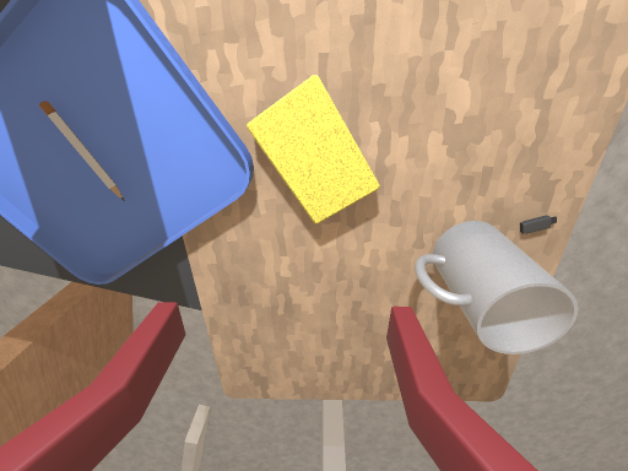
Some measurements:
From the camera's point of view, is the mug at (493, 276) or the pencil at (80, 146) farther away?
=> pencil
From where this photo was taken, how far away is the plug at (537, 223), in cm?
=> 31.1
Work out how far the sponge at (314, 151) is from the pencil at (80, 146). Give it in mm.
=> 228
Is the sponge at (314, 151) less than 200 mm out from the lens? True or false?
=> false
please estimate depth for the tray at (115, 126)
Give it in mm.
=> 283
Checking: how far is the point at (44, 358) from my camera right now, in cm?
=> 99.4
